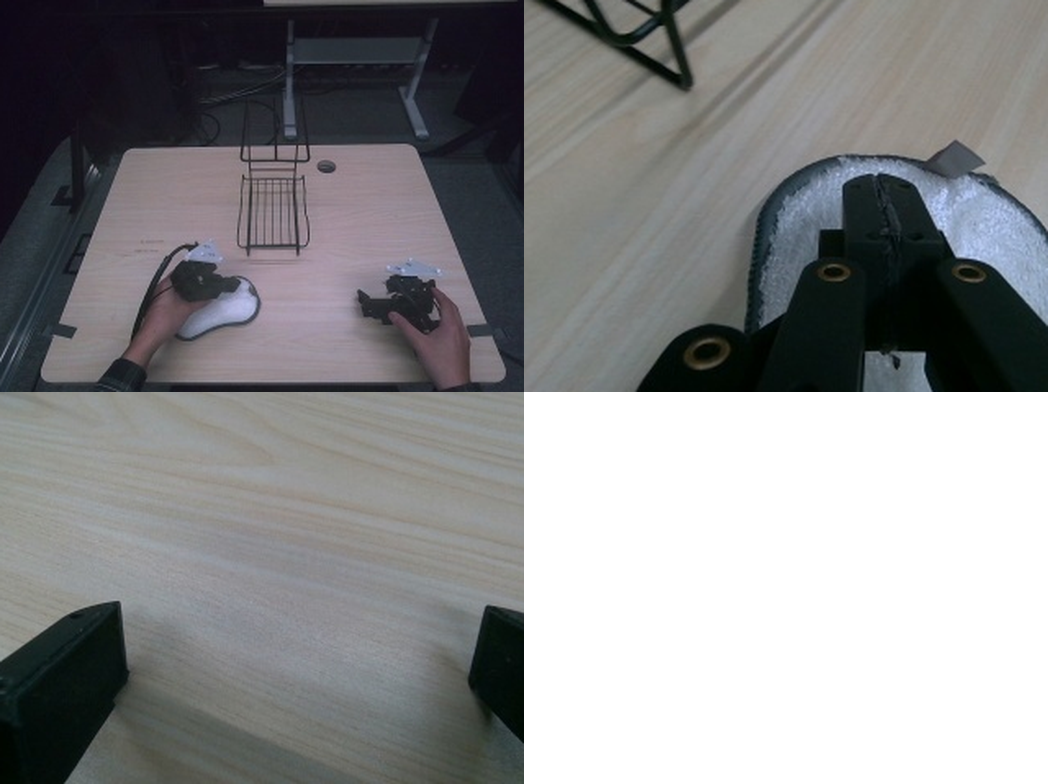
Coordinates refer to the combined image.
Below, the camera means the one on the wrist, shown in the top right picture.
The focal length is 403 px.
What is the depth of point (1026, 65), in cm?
18.1
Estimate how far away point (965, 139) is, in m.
0.157
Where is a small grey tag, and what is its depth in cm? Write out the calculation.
Location: (956, 158)
Opposite edges: (943, 149), (960, 174)
Size in the image = √((960 − 943)² + (174 − 149)²) = 30 px
Physical size ≈ 1.0 cm
Depth = focal length × physical size / size in the image = 403 × 1.0 / 30 = 13.4 cm
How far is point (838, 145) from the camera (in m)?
0.147
